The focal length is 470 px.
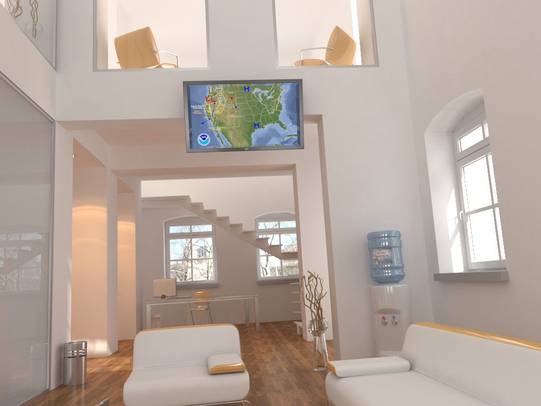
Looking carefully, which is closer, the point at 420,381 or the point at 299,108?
the point at 420,381

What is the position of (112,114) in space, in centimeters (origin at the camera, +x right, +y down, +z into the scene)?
(-187, -104, 553)

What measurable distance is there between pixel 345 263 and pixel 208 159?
11.6 feet

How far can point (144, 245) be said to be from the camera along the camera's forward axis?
11589 mm

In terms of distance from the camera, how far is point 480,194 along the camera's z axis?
540cm

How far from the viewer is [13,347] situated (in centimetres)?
423

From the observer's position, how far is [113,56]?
18.6 feet

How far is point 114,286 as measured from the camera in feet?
25.8

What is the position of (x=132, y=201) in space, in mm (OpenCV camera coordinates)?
(-2889, -28, 9834)

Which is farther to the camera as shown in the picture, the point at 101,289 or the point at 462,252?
the point at 101,289

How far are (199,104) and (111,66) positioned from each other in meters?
1.23

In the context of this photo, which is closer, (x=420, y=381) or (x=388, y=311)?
(x=420, y=381)

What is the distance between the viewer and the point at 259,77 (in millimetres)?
5747

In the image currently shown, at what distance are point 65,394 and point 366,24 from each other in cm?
552

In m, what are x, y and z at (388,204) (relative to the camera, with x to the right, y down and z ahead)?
(1.41, 0.02, 5.61)

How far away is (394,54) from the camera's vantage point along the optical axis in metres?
5.94

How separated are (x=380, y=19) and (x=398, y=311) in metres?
3.66

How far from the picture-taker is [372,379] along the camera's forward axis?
302cm

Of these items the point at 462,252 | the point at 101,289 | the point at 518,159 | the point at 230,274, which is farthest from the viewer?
the point at 230,274

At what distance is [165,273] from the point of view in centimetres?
1171

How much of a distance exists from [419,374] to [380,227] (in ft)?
8.59

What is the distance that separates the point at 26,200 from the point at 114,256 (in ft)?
11.3

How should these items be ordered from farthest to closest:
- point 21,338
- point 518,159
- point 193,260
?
point 193,260 → point 21,338 → point 518,159
